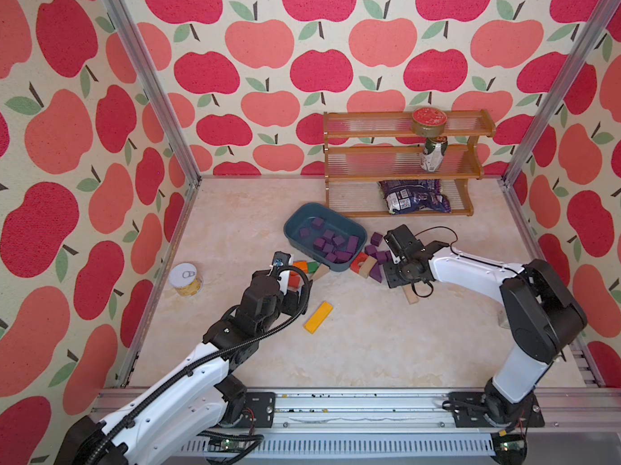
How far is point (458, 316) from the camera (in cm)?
90.3
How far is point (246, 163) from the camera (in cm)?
123.1
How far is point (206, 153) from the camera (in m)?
1.189
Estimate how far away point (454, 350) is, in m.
0.846
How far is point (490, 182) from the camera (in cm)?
121.9
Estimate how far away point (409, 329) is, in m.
0.882
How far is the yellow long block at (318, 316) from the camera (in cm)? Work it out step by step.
Real size ≈ 9.5 cm
Endpoints: (306, 329), (331, 304)
Size in pixels = √((331 - 306)² + (329 - 304)²) = 35 px
Focal length ≈ 330 px
Depth = focal length × real size / size in pixels = 330 × 9.5 / 35 = 89.6 cm
